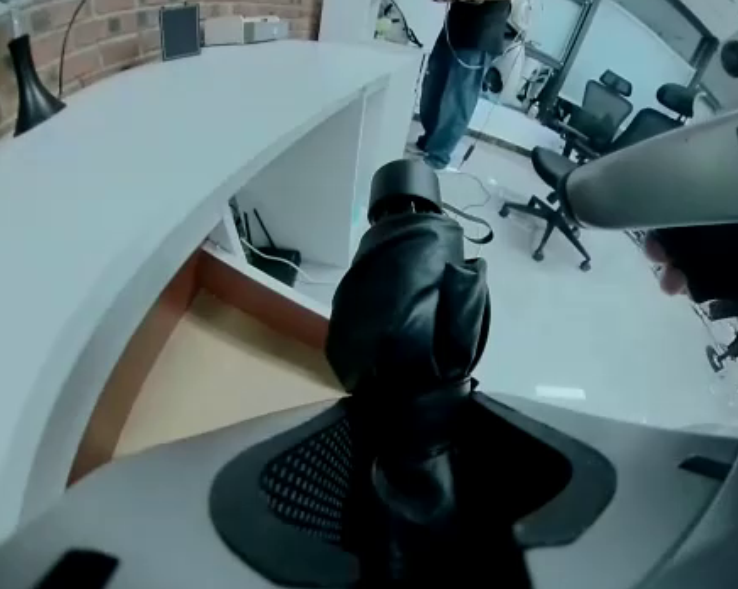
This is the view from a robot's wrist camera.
[INFO] the black folded umbrella camera distance (mm): 80
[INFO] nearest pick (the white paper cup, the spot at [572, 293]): no white paper cup in view
